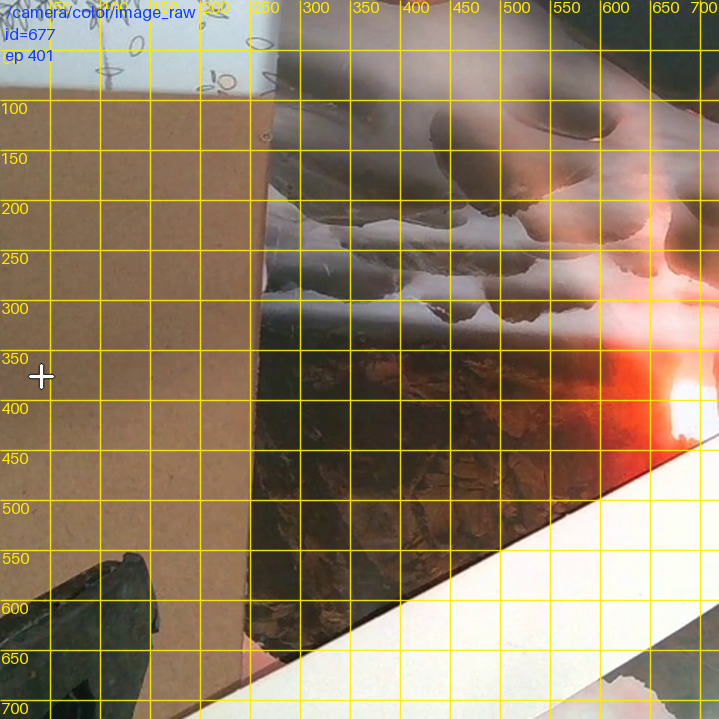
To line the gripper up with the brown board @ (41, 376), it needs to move 4.6 inches left.
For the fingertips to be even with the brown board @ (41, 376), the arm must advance 3.5 inches.
